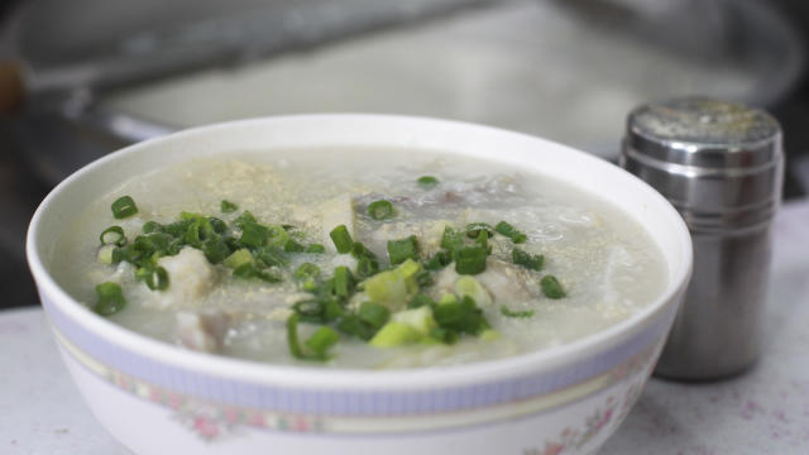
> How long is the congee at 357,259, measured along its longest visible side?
about 16.3 centimeters
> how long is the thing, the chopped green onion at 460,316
about 1.4 centimeters
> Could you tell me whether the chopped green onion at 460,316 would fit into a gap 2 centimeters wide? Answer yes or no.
yes
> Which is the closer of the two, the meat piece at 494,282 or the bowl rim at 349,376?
the bowl rim
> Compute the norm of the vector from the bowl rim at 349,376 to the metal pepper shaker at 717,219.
about 18.1 centimeters
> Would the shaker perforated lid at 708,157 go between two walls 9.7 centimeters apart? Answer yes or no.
yes
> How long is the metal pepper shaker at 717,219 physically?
about 8.9 centimeters
